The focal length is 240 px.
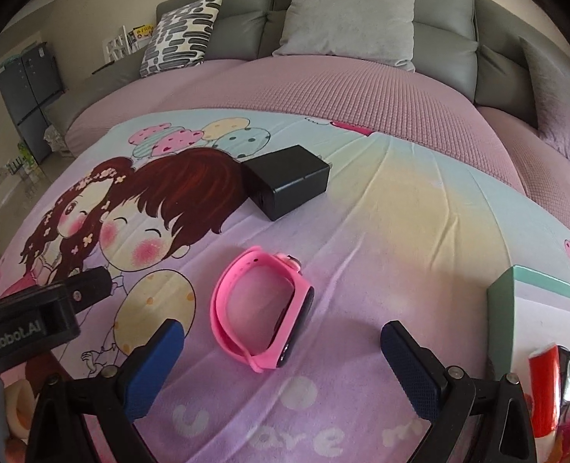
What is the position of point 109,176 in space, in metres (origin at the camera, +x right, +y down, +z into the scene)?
(-0.204, -0.070, 0.218)

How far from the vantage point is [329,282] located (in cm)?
13.1

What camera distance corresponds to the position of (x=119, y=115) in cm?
51.7

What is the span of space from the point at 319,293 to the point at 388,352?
50 millimetres

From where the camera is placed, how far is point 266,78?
16.21 inches

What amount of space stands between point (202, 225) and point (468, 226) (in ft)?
0.669

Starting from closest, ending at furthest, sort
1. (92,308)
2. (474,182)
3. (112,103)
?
1. (92,308)
2. (474,182)
3. (112,103)

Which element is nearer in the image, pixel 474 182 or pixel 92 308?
pixel 92 308

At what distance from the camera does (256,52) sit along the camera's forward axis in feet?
2.420

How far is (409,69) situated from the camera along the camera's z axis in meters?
0.468

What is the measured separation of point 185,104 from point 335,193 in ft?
1.258

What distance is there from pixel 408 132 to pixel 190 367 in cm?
33.2

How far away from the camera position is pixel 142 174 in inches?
8.25

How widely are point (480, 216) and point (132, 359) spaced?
249 mm

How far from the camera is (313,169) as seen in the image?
6.18 inches

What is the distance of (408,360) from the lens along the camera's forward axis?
0.248 ft

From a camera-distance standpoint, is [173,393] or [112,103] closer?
[173,393]

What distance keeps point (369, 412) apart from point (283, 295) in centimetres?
8.0

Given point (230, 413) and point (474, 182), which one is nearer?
point (230, 413)

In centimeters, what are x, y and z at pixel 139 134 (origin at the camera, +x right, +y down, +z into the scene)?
(-21.1, -14.7, 28.1)

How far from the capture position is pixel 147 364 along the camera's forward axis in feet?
0.226

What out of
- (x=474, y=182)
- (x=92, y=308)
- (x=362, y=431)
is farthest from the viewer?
(x=474, y=182)

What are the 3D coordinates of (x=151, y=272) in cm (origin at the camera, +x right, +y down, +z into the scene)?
(-9.2, 2.7, 14.3)
